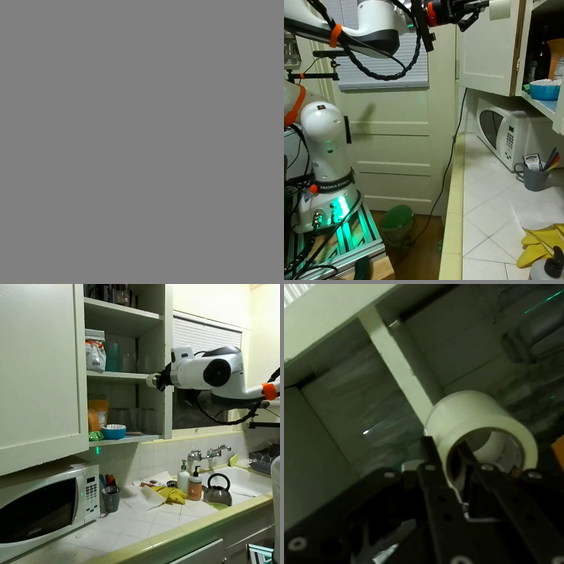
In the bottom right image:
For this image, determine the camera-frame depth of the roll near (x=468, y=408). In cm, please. 17.2 centimetres
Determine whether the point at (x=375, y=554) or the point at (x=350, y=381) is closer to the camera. the point at (x=375, y=554)
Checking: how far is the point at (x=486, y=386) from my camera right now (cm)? 58.5 centimetres
